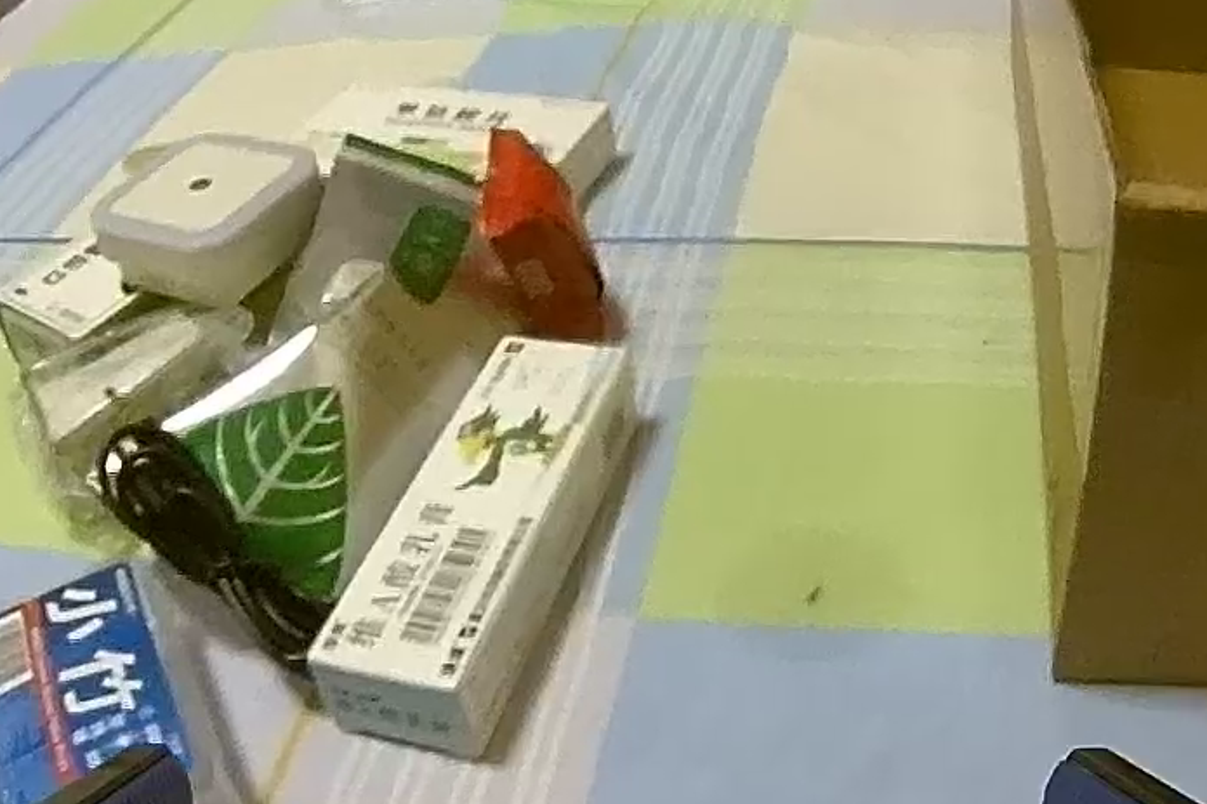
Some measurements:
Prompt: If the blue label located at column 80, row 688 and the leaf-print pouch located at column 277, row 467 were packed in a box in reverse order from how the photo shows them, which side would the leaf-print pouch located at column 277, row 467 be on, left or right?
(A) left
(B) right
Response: (A)

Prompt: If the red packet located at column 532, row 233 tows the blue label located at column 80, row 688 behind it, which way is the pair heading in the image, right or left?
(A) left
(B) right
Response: (B)

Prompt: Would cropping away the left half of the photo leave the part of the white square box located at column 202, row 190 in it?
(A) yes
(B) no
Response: (B)

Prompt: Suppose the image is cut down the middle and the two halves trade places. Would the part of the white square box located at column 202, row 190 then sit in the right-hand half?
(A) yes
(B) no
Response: (A)

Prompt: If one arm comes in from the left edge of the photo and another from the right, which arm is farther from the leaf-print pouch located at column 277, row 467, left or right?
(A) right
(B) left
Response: (A)

